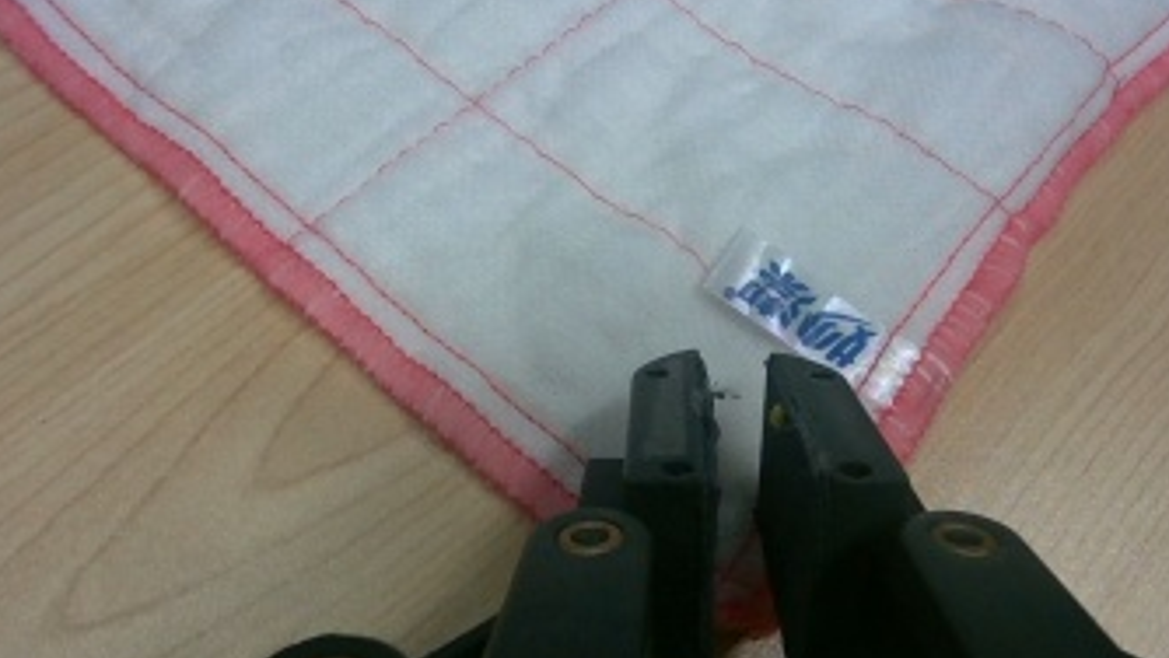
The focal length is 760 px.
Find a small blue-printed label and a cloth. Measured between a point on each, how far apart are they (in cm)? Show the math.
Small blue-printed label: pixel (757, 281), depth: about 12.9 cm
Cloth: pixel (484, 152), depth: about 13.5 cm
Gap in the image plane: about 5.3 cm
Depth gap = 13.5 - 12.9 = 0.6 cm
Total distance = sqrt(gap in the image plane^2 + depth gap^2) = sqrt(5.3^2 + 0.6^2) = 5.3 cm
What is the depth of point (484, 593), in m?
0.104
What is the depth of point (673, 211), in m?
0.133
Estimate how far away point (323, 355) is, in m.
0.115
